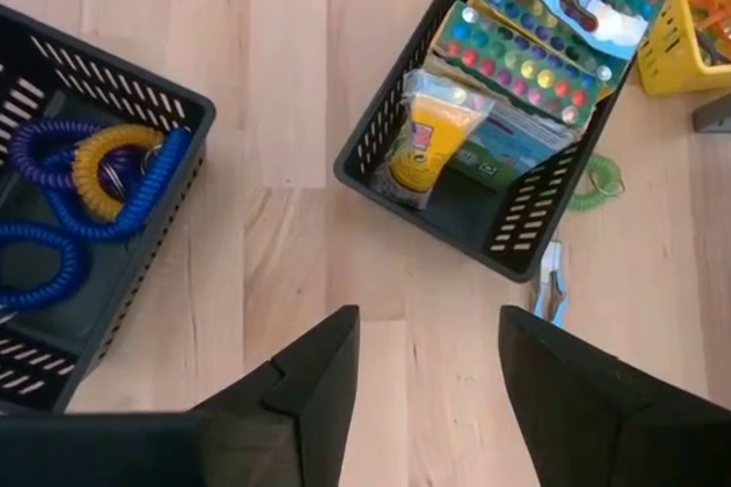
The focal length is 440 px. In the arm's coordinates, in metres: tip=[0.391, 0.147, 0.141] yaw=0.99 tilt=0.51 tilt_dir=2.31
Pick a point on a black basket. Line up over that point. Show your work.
Black basket: at (39, 75)
Spot straight below the gripper: (377, 312)
Offset right in the image ≈ -0.178 m
Offset up in the image ≈ 0.122 m
Image right, in the arm's axes = (cos(yaw), sin(yaw)) = (cos(0.99), sin(0.99)) = (0.549, 0.836)
Image up, in the arm's axes = (-sin(yaw), cos(yaw)) = (-0.836, 0.549)
Move = offset right × image right + offset up × image up = -0.178 × (0.549, 0.836) + 0.122 × (-0.836, 0.549) = (-0.200, -0.082) m
Target = tip + move = (0.391, 0.147) + (-0.200, -0.082) = (0.191, 0.065) m
Length of the move = √((-0.200)² + (-0.082)²) = 0.216 m
Lined up before moving (within 0.02 m)? 0.216 ≥ 0.02, so no
